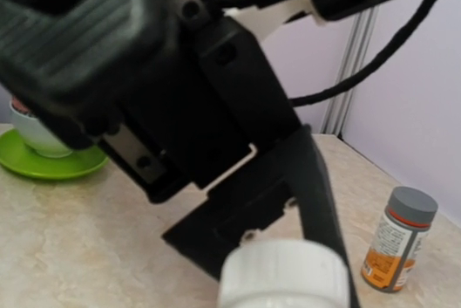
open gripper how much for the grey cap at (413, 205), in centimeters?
approximately 4.9 centimeters
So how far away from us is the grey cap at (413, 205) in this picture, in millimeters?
approximately 435 millimeters
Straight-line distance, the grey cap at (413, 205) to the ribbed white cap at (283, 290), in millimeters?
approximately 378 millimeters
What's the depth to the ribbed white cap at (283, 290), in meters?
approximately 0.085 meters
